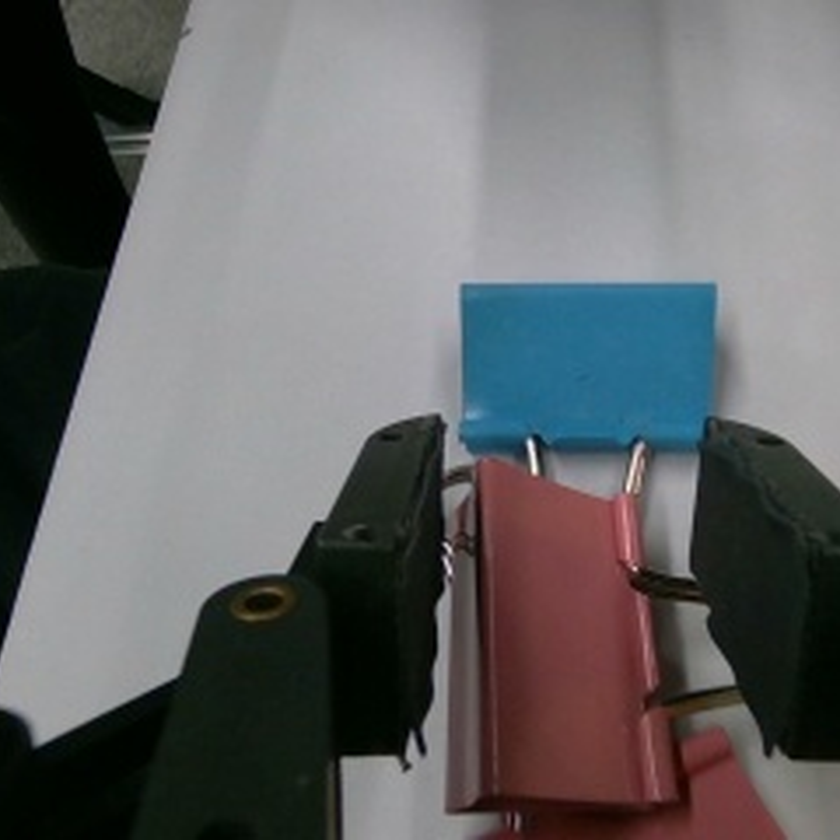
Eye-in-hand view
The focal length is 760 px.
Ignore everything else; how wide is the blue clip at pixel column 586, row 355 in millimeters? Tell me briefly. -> About 27 mm, judging by the image.
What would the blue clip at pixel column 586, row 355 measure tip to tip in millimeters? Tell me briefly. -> Somewhere around 40 mm.
